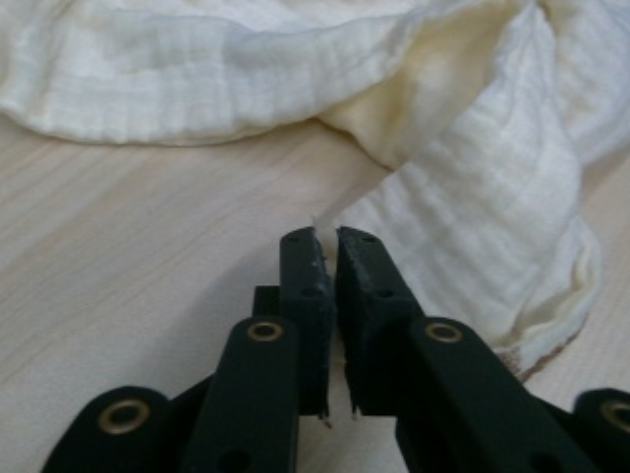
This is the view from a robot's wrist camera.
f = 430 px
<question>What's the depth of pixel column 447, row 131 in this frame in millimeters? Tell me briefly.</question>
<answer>About 92 millimetres.</answer>
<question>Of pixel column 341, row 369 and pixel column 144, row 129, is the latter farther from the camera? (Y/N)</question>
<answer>Y</answer>
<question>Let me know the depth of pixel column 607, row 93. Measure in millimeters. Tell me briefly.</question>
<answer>It's about 131 millimetres away.</answer>
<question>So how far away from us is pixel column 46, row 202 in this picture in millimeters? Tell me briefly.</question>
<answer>Depth: 122 millimetres.</answer>
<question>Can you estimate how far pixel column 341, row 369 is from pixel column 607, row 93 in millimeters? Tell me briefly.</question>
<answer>It comes to 114 millimetres.</answer>
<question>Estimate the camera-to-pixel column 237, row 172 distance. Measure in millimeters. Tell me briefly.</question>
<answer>Approximately 133 millimetres.</answer>
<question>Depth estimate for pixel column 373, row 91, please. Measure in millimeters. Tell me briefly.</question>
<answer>131 millimetres from the camera.</answer>
